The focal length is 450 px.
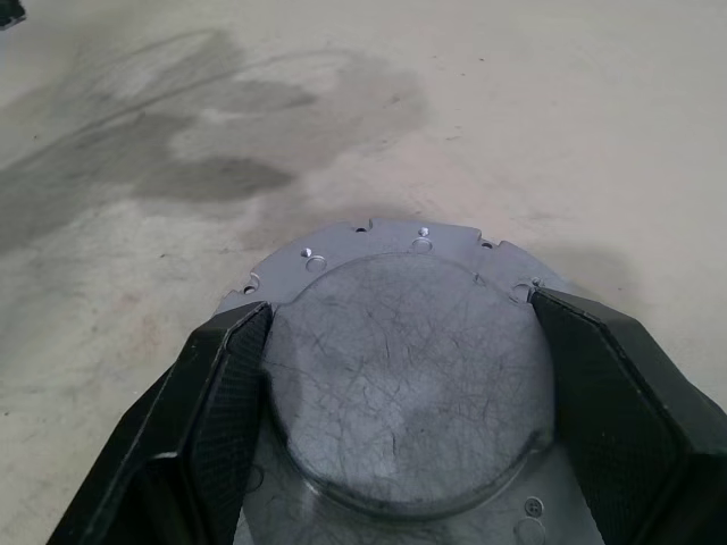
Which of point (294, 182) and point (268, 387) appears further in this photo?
point (294, 182)

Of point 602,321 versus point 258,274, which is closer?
point 602,321

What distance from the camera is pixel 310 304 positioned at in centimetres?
10.5

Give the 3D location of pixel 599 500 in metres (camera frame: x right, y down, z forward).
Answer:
(0.040, 0.038, 0.073)

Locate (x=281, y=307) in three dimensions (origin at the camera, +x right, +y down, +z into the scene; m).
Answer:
(-0.018, 0.008, 0.106)

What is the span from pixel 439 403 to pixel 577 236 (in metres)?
0.09

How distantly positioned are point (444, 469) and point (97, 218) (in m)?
0.17

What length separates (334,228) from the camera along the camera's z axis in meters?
0.12

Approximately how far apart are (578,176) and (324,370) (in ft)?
0.41

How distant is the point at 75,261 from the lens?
16.9cm

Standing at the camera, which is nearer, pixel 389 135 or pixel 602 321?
pixel 602 321

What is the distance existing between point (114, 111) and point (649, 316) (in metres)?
0.25

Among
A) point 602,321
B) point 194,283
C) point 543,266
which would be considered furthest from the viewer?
point 194,283

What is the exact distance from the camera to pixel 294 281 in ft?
0.36

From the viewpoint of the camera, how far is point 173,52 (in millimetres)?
260

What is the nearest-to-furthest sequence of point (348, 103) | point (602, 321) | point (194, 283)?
point (602, 321), point (194, 283), point (348, 103)

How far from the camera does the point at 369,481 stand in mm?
80

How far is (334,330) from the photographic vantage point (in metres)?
0.10

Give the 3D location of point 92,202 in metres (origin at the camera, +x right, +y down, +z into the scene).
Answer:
(-0.113, -0.029, 0.189)

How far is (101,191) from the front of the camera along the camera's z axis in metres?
0.19

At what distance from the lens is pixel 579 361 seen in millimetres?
81

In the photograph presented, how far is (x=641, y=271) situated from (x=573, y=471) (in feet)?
0.26
